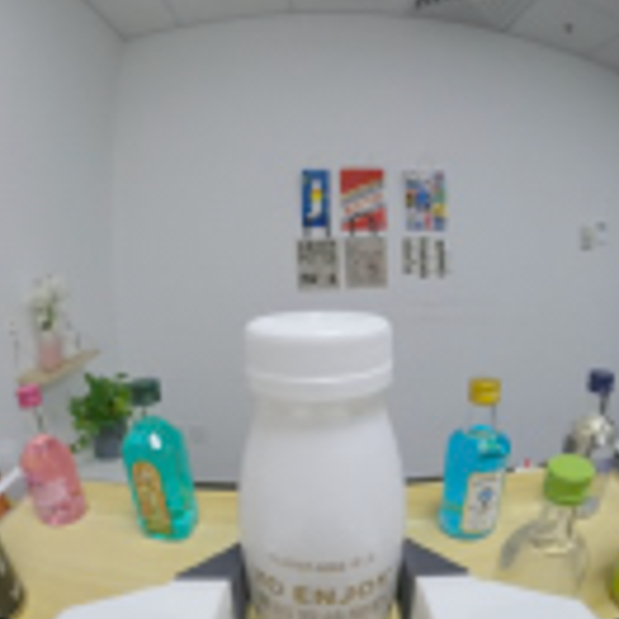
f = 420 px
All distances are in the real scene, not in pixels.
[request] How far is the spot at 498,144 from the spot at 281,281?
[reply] roughly 4.3 ft
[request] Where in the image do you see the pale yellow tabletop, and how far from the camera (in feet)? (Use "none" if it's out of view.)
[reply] 101,555, 0.6 ft
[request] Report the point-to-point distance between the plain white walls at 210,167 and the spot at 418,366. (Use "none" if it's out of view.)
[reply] roughly 4.6 ft
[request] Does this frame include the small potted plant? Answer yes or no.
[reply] yes
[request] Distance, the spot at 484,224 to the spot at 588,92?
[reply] roughly 4.0 ft
